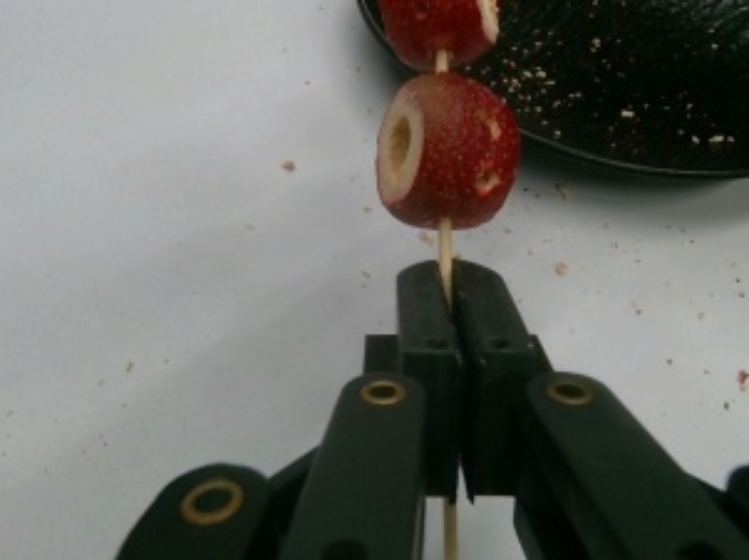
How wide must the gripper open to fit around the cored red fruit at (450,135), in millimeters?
25 millimeters

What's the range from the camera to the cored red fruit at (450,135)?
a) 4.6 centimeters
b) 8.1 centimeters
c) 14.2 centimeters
b)

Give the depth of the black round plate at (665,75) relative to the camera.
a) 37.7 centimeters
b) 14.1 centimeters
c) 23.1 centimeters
c)

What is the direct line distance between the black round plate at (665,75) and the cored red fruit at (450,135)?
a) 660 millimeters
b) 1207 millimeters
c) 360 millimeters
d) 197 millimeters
d)

